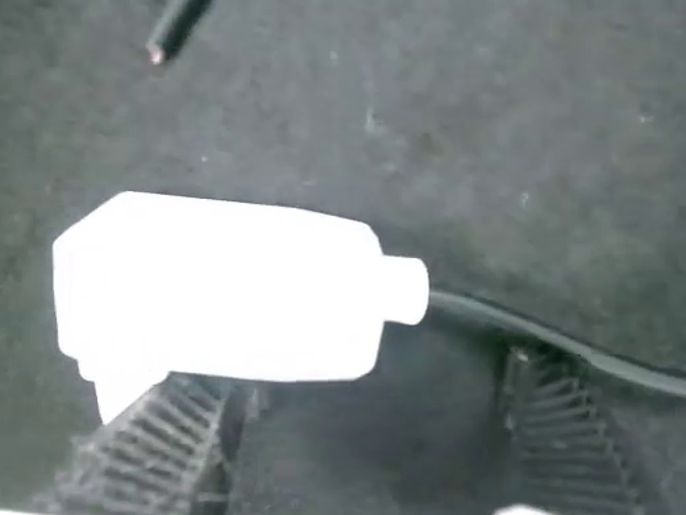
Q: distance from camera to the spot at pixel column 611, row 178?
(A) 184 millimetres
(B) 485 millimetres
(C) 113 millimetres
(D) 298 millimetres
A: C
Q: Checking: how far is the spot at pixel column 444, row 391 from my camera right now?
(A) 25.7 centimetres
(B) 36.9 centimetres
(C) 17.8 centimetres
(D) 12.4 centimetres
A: D
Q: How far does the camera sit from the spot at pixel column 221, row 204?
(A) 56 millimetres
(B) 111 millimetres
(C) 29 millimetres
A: B
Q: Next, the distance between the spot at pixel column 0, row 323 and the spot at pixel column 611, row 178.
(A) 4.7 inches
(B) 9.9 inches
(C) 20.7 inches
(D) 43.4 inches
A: A
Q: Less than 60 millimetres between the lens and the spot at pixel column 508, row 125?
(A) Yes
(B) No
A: B
